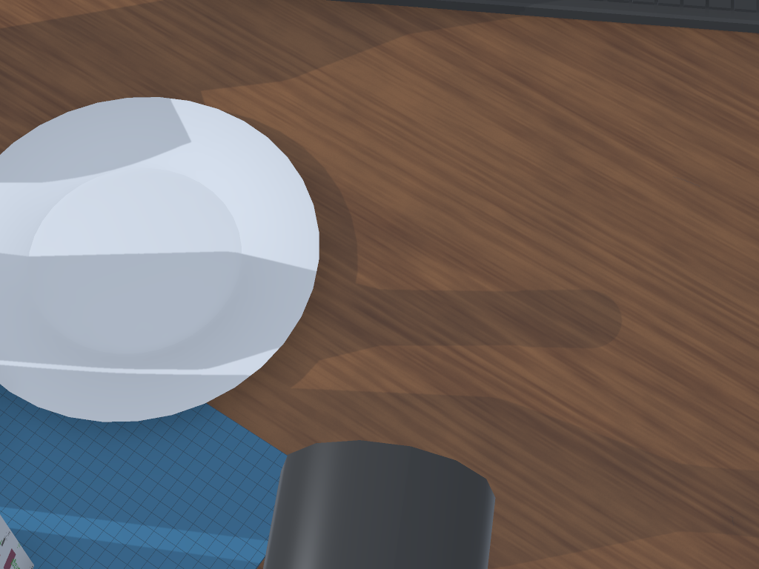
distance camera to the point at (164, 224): 107.4 cm
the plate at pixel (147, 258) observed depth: 106.1 cm
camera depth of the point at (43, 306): 104.4 cm
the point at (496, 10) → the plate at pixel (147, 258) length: 33.0 cm
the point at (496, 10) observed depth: 116.1 cm
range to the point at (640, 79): 113.5 cm
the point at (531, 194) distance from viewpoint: 108.9 cm
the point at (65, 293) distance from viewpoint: 104.9 cm
